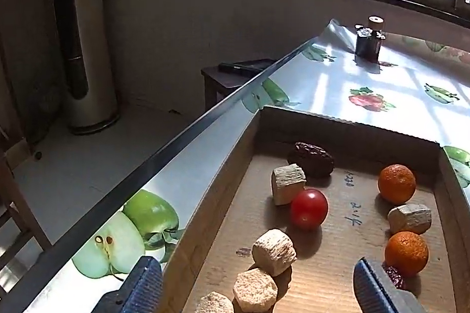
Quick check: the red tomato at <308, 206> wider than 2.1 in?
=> No
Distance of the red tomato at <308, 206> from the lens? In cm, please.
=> 22.3 cm
